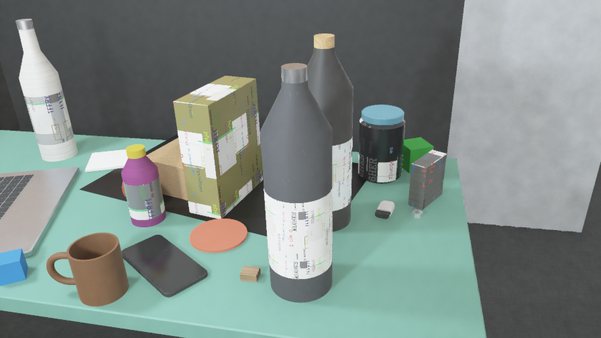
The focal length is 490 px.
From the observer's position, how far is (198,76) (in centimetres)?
145.1

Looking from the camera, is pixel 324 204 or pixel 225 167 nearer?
pixel 324 204

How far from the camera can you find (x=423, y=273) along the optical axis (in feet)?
2.315

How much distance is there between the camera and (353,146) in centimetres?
144.4

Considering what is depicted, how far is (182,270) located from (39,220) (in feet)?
1.023

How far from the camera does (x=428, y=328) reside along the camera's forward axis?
60.9 centimetres

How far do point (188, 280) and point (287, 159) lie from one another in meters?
0.257

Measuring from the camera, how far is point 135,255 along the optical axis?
0.751 meters

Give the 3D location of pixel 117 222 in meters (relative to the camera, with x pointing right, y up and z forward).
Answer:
(-0.321, -0.093, 0.853)

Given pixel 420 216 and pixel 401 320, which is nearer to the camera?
pixel 401 320

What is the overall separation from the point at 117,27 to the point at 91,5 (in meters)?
0.093

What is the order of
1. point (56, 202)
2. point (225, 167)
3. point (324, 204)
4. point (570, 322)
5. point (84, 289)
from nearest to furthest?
1. point (324, 204)
2. point (84, 289)
3. point (225, 167)
4. point (56, 202)
5. point (570, 322)

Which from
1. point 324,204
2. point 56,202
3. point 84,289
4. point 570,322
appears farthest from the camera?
point 570,322

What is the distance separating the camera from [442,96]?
132.4 cm

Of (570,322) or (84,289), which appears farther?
(570,322)

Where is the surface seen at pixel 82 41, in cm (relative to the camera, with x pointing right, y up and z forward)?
(-66.1, 38.6, 148.1)

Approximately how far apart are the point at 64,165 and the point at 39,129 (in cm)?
9.2

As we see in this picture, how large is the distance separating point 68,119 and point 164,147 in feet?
0.927

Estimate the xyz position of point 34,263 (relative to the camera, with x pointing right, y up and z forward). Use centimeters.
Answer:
(-41.1, -14.6, 75.3)

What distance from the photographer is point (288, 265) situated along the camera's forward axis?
0.633 m

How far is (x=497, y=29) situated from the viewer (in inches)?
65.66

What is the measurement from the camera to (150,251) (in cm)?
75.8

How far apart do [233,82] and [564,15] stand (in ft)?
4.213
